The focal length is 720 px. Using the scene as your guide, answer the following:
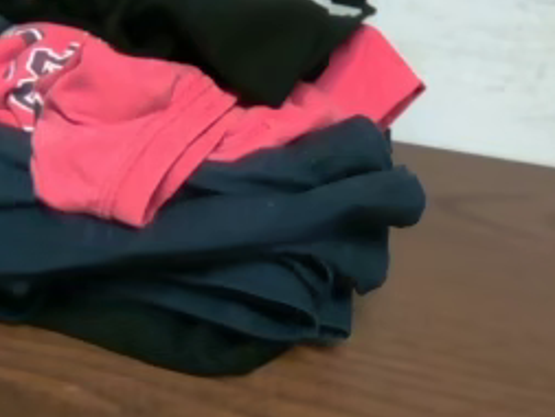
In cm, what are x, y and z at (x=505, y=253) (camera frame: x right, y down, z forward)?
(15.6, 3.1, 50.3)

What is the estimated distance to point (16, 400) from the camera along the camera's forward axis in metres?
0.308

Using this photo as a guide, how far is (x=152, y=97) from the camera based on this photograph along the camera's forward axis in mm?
322

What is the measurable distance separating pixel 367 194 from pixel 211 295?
0.085 m

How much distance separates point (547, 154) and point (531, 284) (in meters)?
0.214

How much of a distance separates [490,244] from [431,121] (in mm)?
160

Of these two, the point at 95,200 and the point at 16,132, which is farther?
the point at 16,132

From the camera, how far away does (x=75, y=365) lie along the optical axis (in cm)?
33.3

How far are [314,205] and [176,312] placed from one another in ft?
0.266

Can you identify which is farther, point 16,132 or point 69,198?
point 16,132

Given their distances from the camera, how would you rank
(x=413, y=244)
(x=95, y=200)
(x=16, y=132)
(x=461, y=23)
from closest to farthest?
1. (x=95, y=200)
2. (x=16, y=132)
3. (x=413, y=244)
4. (x=461, y=23)

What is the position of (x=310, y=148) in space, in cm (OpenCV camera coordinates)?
(1.5, -2.9, 34.2)

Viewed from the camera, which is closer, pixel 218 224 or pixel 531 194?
pixel 218 224

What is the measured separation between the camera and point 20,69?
342 millimetres

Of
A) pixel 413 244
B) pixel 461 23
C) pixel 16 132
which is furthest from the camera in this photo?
pixel 461 23

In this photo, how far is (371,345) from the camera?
1.279 ft

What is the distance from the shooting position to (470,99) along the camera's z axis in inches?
24.52

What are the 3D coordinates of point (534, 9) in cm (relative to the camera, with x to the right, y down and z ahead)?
(20.4, -15.9, 58.5)

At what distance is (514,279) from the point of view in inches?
18.66

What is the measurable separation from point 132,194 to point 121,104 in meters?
0.046

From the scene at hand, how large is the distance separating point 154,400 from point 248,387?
1.84 inches

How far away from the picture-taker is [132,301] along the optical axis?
330 mm

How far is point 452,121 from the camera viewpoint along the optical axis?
2.074 ft
